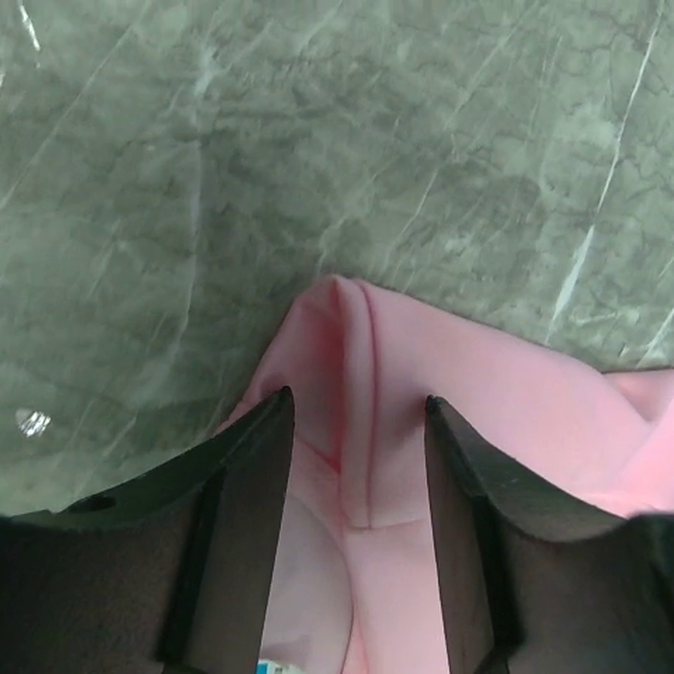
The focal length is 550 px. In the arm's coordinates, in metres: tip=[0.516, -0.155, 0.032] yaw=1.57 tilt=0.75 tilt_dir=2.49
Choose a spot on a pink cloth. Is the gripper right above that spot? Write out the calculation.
Pink cloth: at (642, 441)
Spot straight below the gripper: (351, 400)
Offset right in the picture ≈ 0.133 m
Offset up in the picture ≈ -0.046 m
Picture right, in the arm's axes = (cos(yaw), sin(yaw)) = (cos(1.57), sin(1.57)) = (0.001, 1.000)
Picture up, in the arm's axes = (-sin(yaw), cos(yaw)) = (-1.000, 0.001)
Move = offset right * picture right + offset up * picture up = 0.133 * (0.001, 1.000) + (-0.046) * (-1.000, 0.001) = (0.046, 0.133) m
Target = tip + move = (0.516, -0.155) + (0.046, 0.133) = (0.562, -0.022) m
Length of the move = sqrt(0.046^2 + 0.133^2) = 0.141 m
Lined up (within 0.02 m)? 0.141 >= 0.02, so no
